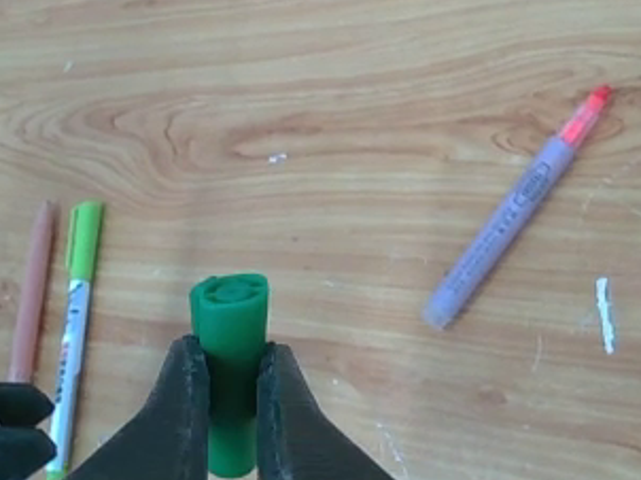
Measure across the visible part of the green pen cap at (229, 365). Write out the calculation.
Actual size ≈ 3.5 cm
Opposite edges: (229, 277), (229, 476)
Size in pixels = 476 − 277 = 199 px
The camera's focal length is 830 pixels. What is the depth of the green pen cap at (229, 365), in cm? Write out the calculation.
Distance = focal length × actual size / size in pixels = 830 × 3.5 / 199 = 14.6 cm
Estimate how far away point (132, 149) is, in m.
0.427
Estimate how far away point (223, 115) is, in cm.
39.7
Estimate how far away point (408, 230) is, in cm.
32.8
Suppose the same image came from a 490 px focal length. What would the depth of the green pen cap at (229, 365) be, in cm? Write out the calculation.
Distance = focal length × actual size / size in pixels = 490 × 3.5 / 199 = 8.6 cm
